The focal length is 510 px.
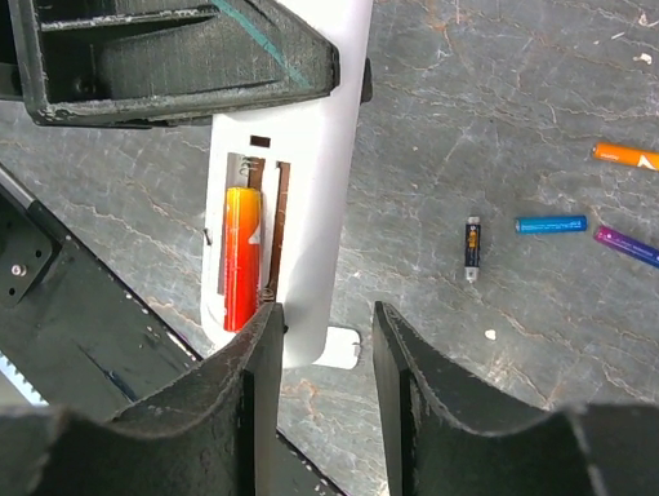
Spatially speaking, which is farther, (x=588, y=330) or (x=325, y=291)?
(x=588, y=330)

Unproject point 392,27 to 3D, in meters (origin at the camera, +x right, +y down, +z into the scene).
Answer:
(0.045, -0.158, 0.361)

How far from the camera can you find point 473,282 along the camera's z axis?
0.337m

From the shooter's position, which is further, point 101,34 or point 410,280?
point 410,280

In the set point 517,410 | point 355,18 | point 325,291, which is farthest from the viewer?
point 325,291

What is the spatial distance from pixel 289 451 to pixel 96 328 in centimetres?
18.4

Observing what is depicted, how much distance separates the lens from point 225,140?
0.148 m

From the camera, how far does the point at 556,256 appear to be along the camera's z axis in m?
0.325

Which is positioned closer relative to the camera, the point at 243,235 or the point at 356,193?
the point at 243,235

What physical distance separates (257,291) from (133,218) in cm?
28.5

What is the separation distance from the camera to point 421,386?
8.5 centimetres

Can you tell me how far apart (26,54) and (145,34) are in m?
0.032

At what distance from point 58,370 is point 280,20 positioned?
385mm

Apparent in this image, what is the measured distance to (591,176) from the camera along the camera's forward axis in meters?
0.323

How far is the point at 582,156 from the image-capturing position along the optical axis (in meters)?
0.325

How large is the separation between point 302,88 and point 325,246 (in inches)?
1.86

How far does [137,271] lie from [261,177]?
0.287 meters

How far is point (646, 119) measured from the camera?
317 mm

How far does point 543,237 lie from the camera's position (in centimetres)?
32.8

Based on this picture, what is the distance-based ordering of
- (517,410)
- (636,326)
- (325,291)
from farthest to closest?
(636,326) → (325,291) → (517,410)

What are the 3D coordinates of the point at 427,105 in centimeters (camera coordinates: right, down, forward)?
(6.8, -9.9, 35.2)

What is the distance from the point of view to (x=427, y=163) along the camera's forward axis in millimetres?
349

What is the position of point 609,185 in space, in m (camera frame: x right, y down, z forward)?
(0.180, -0.040, 0.320)
